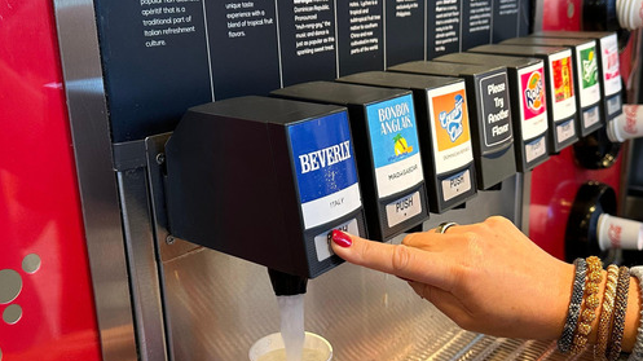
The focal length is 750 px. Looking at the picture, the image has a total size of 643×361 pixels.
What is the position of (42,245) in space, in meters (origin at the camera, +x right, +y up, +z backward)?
(-0.25, -0.06, -0.69)

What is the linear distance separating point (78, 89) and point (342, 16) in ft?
1.26

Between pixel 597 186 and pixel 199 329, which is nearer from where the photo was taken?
pixel 199 329

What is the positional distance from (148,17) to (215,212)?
20 centimetres

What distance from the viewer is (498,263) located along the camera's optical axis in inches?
30.1

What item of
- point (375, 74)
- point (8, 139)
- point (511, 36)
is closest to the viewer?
point (8, 139)

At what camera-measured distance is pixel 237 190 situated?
693 mm

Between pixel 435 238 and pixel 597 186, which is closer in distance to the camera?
pixel 435 238

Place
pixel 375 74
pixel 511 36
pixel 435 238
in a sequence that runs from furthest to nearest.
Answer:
pixel 511 36, pixel 375 74, pixel 435 238

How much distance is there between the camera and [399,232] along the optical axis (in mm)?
780

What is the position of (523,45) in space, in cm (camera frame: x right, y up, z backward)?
(32, 21, -117)

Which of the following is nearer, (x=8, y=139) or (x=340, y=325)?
(x=8, y=139)

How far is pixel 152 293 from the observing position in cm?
79

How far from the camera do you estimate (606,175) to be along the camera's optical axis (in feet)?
6.01

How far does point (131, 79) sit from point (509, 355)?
32.5 inches

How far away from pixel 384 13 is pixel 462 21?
201 mm

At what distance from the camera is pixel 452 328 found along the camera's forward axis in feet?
4.20

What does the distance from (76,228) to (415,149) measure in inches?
13.8

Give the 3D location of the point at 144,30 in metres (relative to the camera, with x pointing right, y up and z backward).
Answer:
(-0.17, 0.14, -0.74)

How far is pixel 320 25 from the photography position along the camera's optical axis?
924 mm

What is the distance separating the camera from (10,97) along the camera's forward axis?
0.64m

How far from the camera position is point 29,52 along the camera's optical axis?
647mm

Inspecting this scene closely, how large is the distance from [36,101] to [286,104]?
22 cm
